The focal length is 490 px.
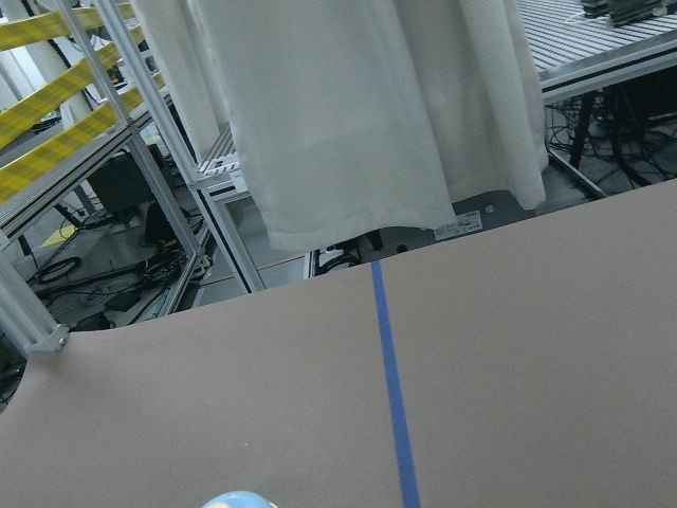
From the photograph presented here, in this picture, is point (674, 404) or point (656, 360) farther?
point (656, 360)

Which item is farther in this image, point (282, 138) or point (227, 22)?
point (282, 138)

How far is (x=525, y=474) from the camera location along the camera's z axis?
29.0 cm

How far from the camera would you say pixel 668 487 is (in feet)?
0.85

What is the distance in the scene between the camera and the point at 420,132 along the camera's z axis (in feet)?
3.31

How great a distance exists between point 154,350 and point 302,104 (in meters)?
0.66

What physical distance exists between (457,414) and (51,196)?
1.61m

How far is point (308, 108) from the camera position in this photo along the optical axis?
102.4 centimetres

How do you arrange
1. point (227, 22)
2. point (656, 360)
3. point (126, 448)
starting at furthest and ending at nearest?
point (227, 22) > point (126, 448) > point (656, 360)

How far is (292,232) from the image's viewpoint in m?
1.15

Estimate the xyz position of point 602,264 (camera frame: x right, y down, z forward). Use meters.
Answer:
(0.228, 0.007, 0.424)

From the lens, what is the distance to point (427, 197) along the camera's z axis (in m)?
1.08

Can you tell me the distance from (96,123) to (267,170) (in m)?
1.28

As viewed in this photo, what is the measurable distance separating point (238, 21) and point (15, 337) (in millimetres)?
683

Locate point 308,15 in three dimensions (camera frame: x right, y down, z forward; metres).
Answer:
(-0.057, -0.459, 0.935)

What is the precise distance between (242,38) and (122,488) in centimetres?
83.1

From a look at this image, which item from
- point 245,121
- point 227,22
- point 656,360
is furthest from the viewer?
point 245,121

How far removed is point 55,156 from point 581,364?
5.975 ft

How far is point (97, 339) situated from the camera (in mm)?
583

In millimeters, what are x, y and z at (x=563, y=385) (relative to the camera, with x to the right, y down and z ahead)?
(153, 88, 333)

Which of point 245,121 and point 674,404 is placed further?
point 245,121

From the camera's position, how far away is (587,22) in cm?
122.1

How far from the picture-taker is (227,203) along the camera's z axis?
118.3 centimetres
